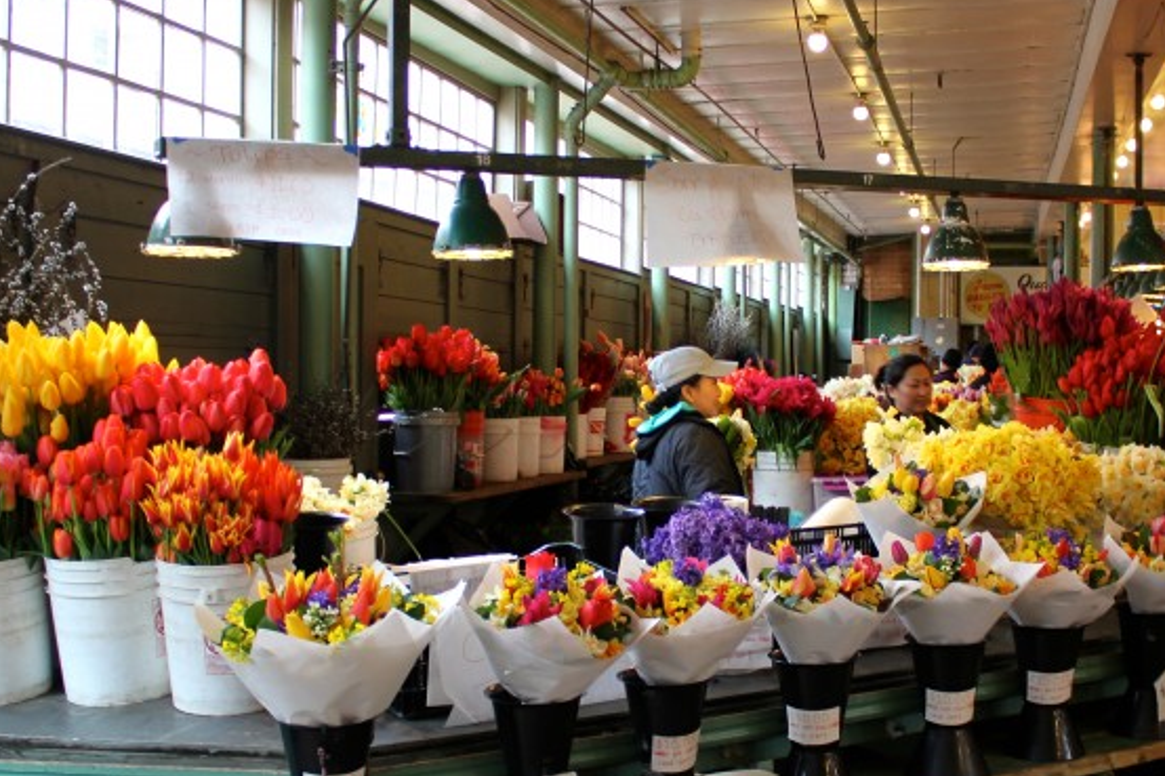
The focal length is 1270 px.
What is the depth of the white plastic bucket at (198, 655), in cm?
231.2
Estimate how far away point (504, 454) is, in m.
6.344
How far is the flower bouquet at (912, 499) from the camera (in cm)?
293.6
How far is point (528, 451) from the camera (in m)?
6.621
